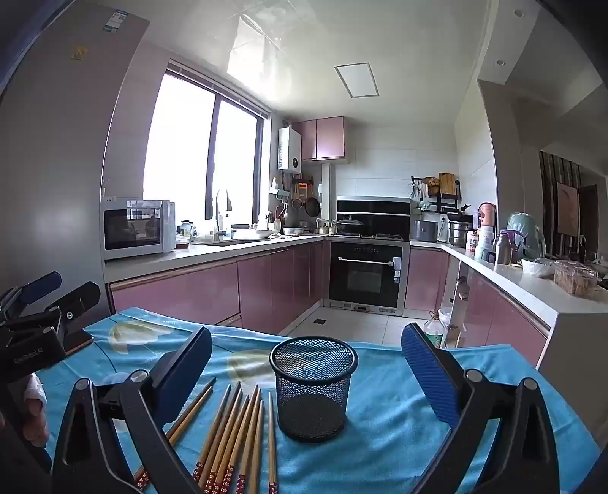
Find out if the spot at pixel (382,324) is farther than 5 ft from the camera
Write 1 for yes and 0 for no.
1
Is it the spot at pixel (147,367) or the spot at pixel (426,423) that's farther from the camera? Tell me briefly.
The spot at pixel (147,367).
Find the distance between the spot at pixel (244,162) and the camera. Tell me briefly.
7.4 ft, roughly.
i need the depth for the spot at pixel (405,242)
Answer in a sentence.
Its depth is about 7.0 ft.
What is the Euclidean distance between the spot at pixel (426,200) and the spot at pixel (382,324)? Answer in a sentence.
They're about 5.0 ft apart.
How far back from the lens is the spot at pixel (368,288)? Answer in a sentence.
I'd say 7.8 ft.
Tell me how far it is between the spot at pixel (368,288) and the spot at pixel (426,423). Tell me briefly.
Estimated: 7.3 ft.
